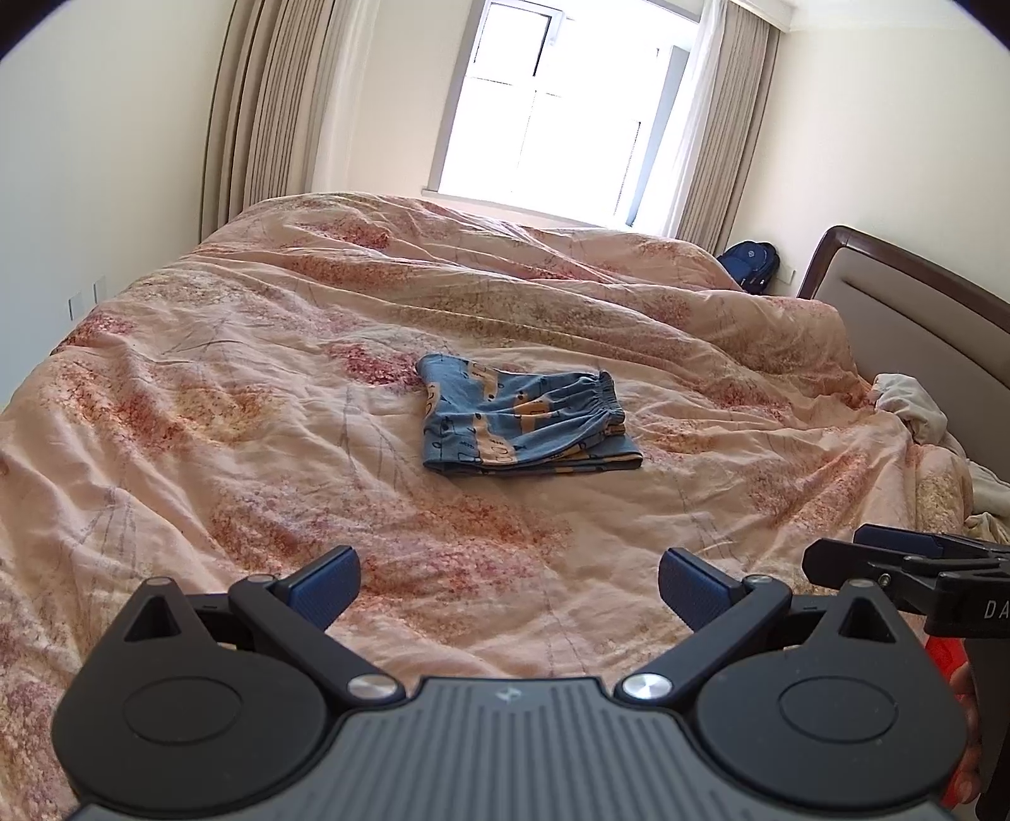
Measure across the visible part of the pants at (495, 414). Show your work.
Actual size ≈ 21.3 cm
Edge pixels: (426, 412), (624, 420)
Size in pixels = sqrt((624 - 426)^2 + (420 - 412)^2) = 198 px
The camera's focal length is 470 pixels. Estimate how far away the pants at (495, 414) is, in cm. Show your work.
Distance from the camera = focal length * actual size / size in pixels = 470 * 21.3 / 198 = 50.6 cm
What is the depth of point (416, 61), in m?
1.923
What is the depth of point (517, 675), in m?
0.276
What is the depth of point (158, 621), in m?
0.072
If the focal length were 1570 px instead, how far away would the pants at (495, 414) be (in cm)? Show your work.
Distance from the camera = focal length * actual size / size in pixels = 1570 * 21.3 / 198 = 168.9 cm
